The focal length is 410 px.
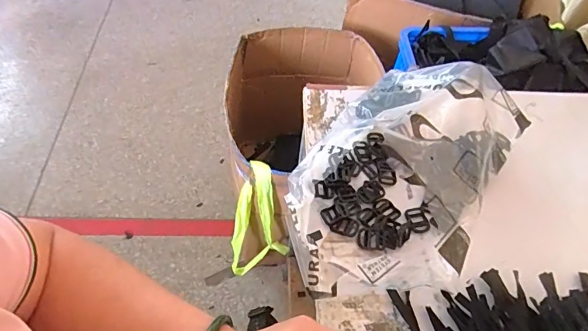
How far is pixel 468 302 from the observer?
47.2 cm

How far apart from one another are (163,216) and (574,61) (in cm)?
123.8

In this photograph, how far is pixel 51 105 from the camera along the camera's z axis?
1.546 meters

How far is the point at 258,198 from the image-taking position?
37.25 inches

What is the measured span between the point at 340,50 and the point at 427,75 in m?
0.628

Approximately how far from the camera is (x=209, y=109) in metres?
1.621

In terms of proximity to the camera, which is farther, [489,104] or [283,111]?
[283,111]

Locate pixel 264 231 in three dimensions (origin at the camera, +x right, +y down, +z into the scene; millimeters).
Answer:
(-72, 161, 1014)

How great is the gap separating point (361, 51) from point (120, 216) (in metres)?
0.917

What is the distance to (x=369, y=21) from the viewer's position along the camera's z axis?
3.983 feet

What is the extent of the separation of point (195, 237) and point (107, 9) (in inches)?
46.23

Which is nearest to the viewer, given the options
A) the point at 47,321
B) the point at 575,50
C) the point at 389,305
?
the point at 47,321

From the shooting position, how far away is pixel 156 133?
5.008 feet

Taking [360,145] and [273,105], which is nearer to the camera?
[360,145]

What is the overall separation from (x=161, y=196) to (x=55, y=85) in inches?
26.59

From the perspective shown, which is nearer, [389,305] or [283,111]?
[389,305]

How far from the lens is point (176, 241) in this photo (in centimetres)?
128.7

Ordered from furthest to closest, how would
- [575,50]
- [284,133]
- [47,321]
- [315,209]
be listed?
[284,133]
[575,50]
[315,209]
[47,321]

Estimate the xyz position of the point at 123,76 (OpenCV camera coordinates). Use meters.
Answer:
(-0.679, -0.352, 1.644)

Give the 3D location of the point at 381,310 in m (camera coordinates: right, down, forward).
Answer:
(0.103, 0.171, 0.487)

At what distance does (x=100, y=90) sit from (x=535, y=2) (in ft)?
5.106

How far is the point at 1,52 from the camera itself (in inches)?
65.88

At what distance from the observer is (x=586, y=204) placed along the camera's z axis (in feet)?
1.957
